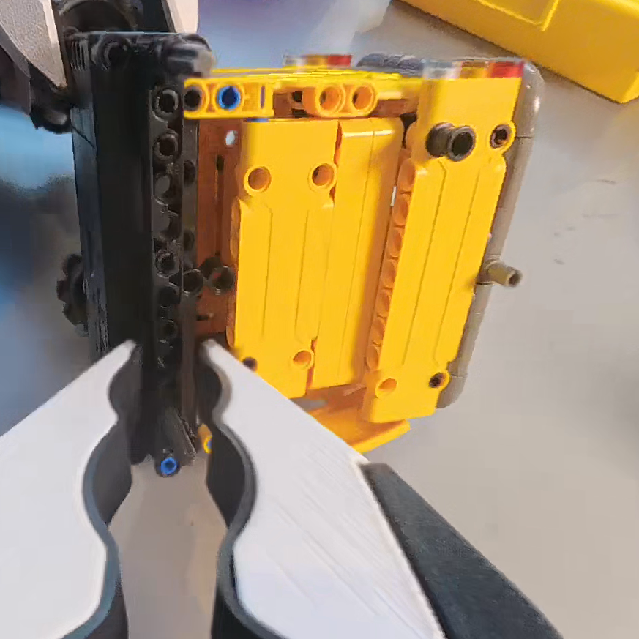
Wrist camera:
Q1. Which one is deeper in the image, the spot at pixel (560,235) or the spot at pixel (222,383)?
A1. the spot at pixel (560,235)

Q2. Which one is deeper in the image, the spot at pixel (258,522) or the spot at pixel (589,622)?
A2. the spot at pixel (589,622)

Q3. Which one is deeper in the image, the spot at pixel (524,218) or the spot at pixel (186,451)?
A3. the spot at pixel (524,218)

Q4. What depth would a depth sensor at the camera report for the spot at pixel (309,394)?
A4. around 0.170 m

Q5. Distance from the spot at pixel (186,451) to the spot at pixel (524,218)?
A5. around 0.240 m

